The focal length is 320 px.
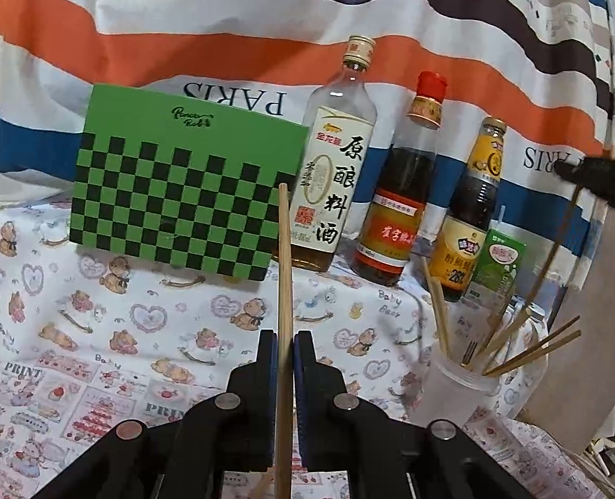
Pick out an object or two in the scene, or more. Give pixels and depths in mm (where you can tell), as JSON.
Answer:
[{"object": "printed cloth", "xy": [25, 325], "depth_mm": 223}, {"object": "cup", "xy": [452, 393], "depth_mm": 302}, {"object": "green carton", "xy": [497, 264], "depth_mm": 400}, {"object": "chopstick", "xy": [282, 304]}, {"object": "green checkered box", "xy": [179, 202], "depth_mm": 223}]

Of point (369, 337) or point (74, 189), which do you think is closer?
point (74, 189)

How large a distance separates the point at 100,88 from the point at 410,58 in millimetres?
322

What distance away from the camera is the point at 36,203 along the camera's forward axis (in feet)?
0.80

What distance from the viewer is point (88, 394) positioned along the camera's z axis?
0.22 meters

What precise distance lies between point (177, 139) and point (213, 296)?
143 millimetres

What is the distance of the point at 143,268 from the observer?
0.25 m

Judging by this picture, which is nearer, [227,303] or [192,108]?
[192,108]

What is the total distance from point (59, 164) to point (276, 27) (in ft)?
0.90

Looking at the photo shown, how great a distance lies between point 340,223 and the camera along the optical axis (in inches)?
12.55

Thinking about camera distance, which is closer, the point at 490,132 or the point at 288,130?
the point at 288,130

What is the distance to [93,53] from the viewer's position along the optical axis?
0.696 ft

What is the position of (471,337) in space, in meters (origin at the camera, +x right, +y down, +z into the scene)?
(0.226, 0.117, 0.381)

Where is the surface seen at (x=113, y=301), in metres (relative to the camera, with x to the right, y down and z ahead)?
(-0.179, 0.048, 0.252)

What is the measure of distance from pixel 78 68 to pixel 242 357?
33.9 centimetres

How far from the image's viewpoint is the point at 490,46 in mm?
303

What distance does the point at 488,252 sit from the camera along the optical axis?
1.331ft

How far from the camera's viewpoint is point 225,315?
286mm
